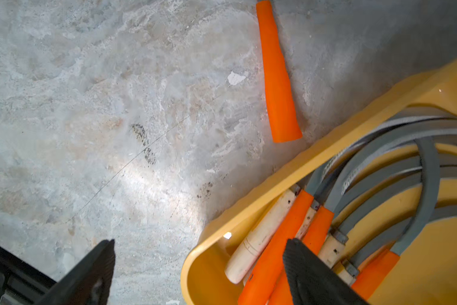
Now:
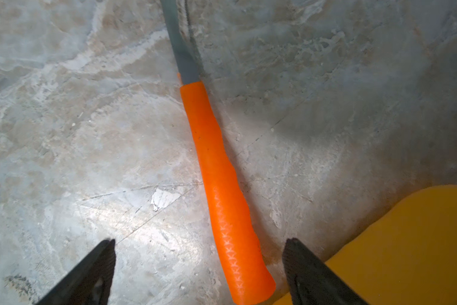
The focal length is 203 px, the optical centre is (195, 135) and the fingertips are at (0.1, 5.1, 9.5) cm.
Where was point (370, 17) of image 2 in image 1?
out of view
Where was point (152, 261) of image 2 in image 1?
[222, 121]
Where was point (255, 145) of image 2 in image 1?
[298, 46]
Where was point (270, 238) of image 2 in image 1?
[301, 113]
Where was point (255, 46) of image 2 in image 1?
out of view
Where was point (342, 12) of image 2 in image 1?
out of view
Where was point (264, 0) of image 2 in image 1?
out of view
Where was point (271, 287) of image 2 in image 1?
[299, 135]
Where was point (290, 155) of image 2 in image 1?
[320, 54]
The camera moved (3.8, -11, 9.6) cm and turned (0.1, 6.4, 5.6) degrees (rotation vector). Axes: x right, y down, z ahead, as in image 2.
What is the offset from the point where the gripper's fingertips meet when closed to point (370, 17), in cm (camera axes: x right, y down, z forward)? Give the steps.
Match in image 1: out of view, so can't triangulate
Estimated depth ≈ 13.1 cm
Right of the camera ≈ 11.3 cm
Down from the camera ≈ -7.1 cm
From the fingertips = (right, down, depth) - fingertips = (11.3, -7.1, 13.1) - (0.1, 5.1, 9.5) = (11.2, -12.2, 3.6) cm
Would closing now pinch that exact spot? no
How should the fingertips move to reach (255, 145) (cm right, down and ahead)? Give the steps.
Match in image 1: (298, 46)
Lens distortion: small, but non-square pixels can throw off triangulation
Estimated depth ≈ 14.5 cm
Right of the camera = (x - centre x) · depth / focal length = (255 - 195) · 14.5 / 203 = 4.3 cm
Down from the camera = (y - centre y) · depth / focal length = (145 - 135) · 14.5 / 203 = 0.7 cm
From the fingertips = (right, down, depth) - fingertips = (4.3, 0.7, 14.5) - (0.1, 5.1, 9.5) = (4.2, -4.4, 5.0) cm
Would closing now pinch that exact spot? no
